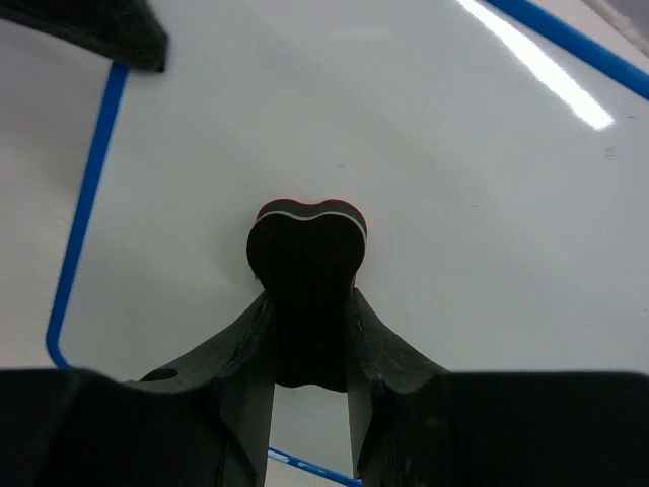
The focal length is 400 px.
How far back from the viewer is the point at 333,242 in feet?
0.432

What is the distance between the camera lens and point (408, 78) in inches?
4.98

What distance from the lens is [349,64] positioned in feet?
0.413

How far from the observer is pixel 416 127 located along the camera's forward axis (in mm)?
131

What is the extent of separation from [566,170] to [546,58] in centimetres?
3.7

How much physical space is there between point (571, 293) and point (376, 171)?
0.086m

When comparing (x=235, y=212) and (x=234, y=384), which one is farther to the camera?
(x=235, y=212)

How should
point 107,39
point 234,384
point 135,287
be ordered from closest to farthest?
point 234,384, point 107,39, point 135,287

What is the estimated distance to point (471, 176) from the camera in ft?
0.445

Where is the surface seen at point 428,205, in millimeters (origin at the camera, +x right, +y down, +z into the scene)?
(36, -14, 140)

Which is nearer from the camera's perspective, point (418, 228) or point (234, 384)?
point (234, 384)

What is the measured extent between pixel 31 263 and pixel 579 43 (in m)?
0.257

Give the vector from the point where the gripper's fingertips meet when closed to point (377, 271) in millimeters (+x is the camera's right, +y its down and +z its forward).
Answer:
(24, -10, 1)

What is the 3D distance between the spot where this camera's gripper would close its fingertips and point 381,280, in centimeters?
2.7

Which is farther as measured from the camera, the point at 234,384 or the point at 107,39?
the point at 107,39

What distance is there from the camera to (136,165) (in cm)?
14.3

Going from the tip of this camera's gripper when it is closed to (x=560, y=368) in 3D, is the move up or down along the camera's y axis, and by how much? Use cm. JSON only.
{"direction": "down", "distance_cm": 3.0}

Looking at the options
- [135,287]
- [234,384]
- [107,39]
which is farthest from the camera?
[135,287]

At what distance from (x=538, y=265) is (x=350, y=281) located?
70mm

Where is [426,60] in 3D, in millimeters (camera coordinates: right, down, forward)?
(31, -58, 124)

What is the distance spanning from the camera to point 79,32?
118 millimetres

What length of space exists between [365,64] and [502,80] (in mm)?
44

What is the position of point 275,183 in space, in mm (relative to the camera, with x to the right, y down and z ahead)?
(-18, -22, 141)

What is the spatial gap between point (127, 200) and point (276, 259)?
0.207 ft

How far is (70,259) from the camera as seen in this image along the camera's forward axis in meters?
0.158

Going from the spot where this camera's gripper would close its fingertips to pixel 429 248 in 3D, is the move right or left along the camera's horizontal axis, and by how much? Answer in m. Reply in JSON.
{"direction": "right", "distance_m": 0.042}

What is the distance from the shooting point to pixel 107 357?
0.174 metres
